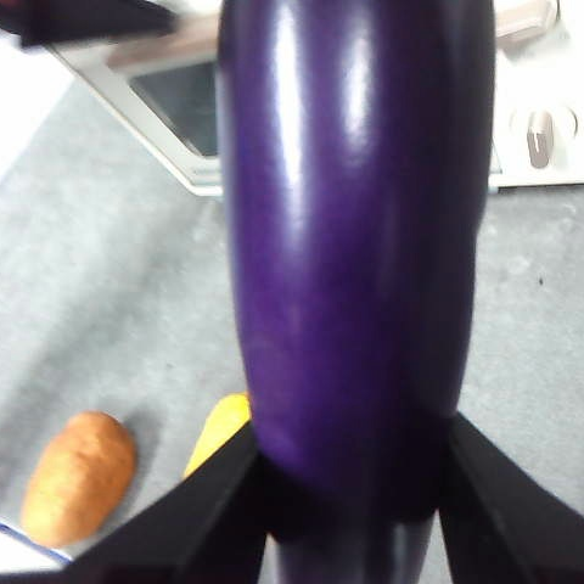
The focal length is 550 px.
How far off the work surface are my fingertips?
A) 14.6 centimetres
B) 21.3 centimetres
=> B
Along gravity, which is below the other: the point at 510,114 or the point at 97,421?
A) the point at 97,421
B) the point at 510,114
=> A
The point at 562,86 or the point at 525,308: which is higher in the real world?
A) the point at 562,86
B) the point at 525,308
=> A
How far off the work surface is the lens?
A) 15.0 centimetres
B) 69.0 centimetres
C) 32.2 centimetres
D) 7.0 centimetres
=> C
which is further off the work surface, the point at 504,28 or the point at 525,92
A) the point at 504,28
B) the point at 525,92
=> A
